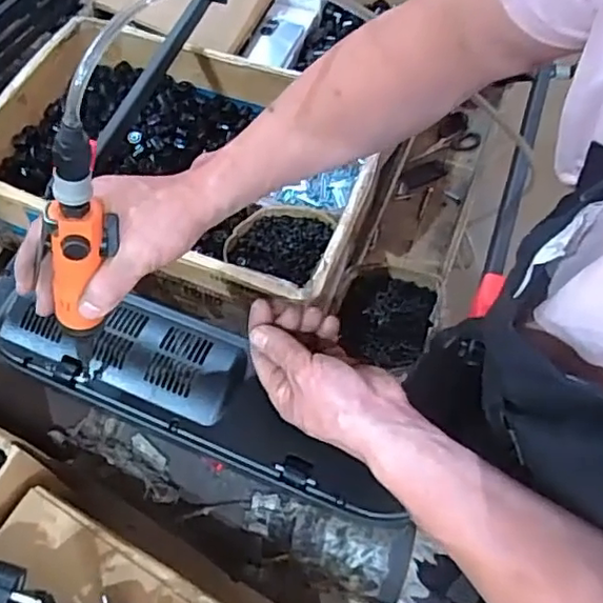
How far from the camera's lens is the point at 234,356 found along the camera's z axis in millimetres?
610

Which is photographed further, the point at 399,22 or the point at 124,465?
the point at 124,465

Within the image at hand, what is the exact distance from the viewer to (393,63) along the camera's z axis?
0.464 m

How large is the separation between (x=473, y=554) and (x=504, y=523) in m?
0.030

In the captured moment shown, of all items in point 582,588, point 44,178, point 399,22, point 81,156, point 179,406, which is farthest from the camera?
point 44,178

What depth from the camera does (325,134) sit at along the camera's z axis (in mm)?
485

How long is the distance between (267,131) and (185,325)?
0.232 m

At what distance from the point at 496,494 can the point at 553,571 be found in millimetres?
56

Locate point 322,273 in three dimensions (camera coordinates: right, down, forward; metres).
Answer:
(0.020, -0.036, 0.732)

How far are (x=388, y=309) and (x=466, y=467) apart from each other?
0.417 meters

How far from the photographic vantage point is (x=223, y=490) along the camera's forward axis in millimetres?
608

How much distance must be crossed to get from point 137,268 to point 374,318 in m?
0.488

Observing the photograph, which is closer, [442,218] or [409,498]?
[409,498]

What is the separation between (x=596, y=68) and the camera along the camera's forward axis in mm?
372

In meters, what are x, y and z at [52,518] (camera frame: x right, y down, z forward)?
(-0.210, 0.180, 0.513)

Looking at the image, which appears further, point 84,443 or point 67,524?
point 84,443

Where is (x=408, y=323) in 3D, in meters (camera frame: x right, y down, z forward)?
(0.137, 0.025, 0.874)

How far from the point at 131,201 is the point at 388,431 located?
257 mm

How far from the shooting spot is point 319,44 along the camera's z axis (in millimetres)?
1070

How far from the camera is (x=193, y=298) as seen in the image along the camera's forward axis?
796 mm

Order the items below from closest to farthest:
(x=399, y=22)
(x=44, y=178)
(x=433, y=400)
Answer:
(x=399, y=22), (x=433, y=400), (x=44, y=178)

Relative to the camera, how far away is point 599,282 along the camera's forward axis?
35.2 cm

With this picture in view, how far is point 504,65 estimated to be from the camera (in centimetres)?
46.6
